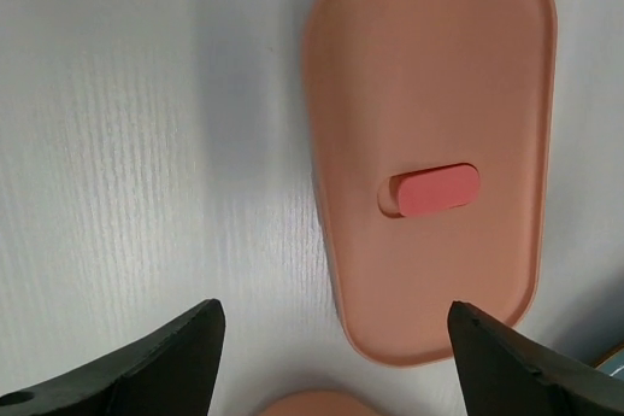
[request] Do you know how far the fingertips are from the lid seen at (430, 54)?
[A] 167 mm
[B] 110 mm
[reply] B
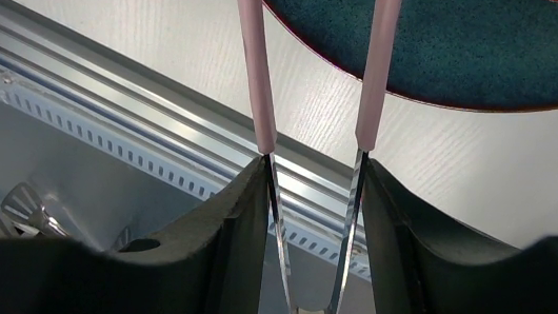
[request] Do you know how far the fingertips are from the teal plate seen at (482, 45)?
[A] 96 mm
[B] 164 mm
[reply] A
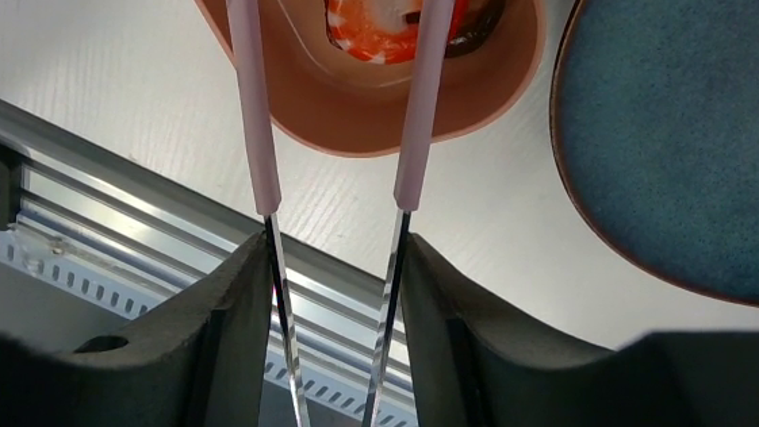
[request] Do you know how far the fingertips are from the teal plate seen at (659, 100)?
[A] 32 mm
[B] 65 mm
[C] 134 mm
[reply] C
